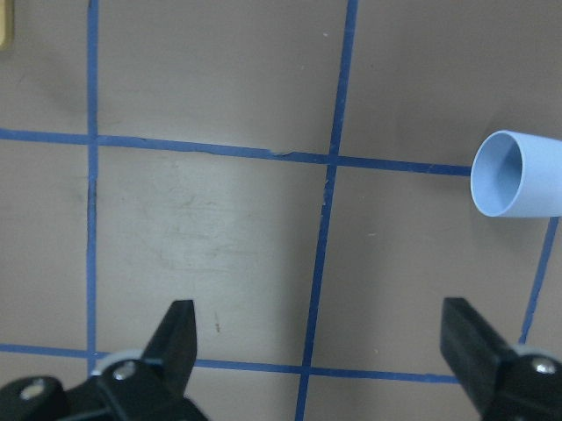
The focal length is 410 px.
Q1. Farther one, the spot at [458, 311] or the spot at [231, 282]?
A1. the spot at [231, 282]

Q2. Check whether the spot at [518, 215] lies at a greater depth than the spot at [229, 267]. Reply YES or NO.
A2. NO

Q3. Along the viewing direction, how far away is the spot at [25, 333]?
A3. roughly 0.449 metres

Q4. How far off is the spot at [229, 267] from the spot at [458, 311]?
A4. roughly 0.328 metres

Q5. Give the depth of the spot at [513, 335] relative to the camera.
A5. roughly 0.460 metres

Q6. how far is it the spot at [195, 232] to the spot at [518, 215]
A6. roughly 0.307 metres

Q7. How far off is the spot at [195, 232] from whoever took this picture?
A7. roughly 0.426 metres

